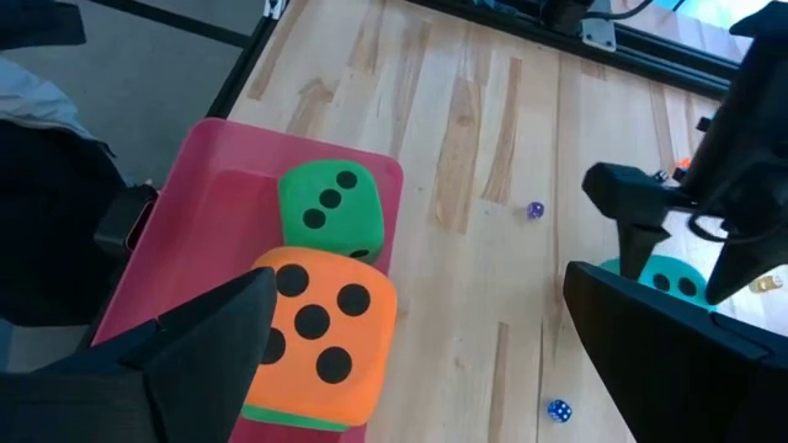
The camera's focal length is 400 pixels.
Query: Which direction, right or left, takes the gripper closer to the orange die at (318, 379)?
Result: Left.
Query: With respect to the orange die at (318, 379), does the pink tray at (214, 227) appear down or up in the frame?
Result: Up.
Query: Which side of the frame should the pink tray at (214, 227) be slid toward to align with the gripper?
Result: Right.
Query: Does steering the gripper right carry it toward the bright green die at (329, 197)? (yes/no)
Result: No.
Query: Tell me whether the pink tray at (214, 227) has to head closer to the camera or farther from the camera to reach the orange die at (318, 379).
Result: Closer.
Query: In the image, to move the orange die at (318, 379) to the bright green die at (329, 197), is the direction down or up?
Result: Up.
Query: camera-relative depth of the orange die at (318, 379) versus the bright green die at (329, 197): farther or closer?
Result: Closer.
